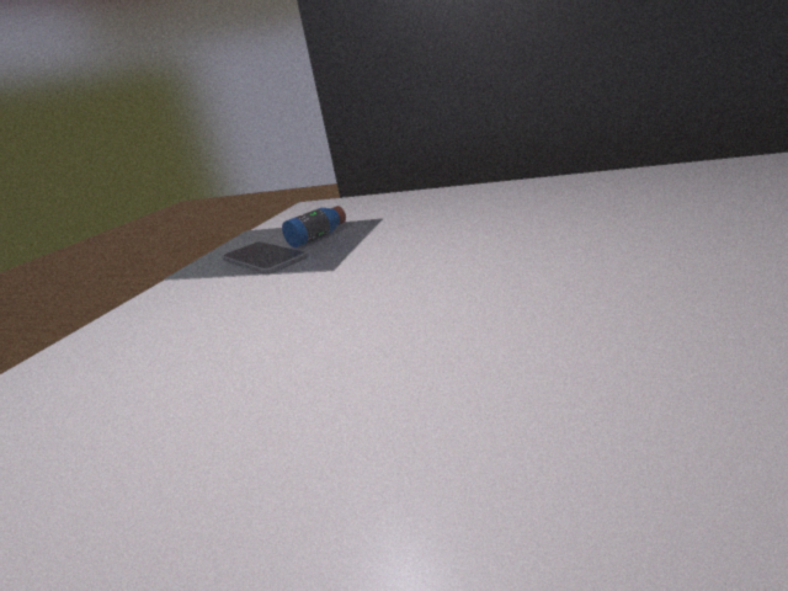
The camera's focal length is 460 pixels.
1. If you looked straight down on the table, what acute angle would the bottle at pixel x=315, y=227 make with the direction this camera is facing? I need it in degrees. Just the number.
47
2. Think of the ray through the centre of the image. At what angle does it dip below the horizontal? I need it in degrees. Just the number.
24
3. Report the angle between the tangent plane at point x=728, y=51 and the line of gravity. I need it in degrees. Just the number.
0
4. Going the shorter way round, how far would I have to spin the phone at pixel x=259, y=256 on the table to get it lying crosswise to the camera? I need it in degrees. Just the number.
46
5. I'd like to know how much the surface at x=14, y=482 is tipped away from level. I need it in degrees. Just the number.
0
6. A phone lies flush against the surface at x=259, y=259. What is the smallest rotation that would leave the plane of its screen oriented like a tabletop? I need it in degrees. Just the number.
0
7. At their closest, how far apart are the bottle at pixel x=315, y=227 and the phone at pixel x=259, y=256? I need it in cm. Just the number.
1.5
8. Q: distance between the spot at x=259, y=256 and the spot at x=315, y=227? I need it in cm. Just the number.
9.7
